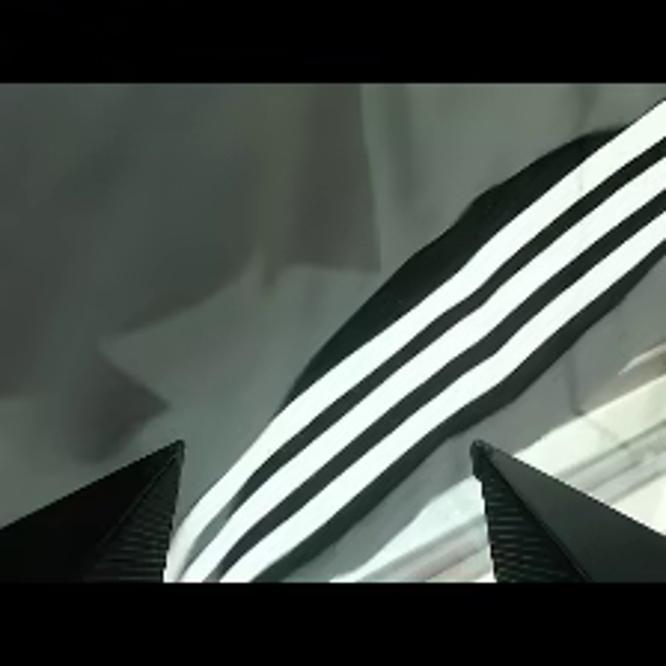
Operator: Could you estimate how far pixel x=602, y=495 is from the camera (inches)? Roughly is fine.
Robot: 12 in
